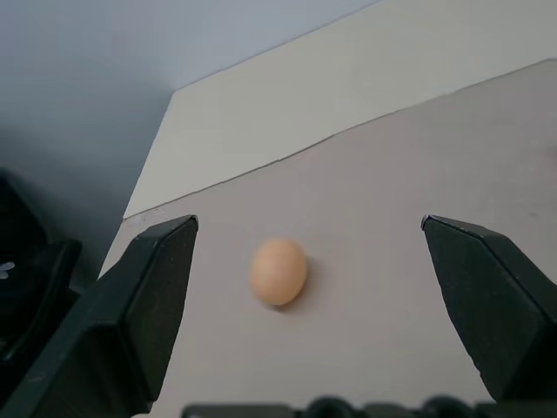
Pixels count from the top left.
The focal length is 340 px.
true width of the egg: 4.7 cm
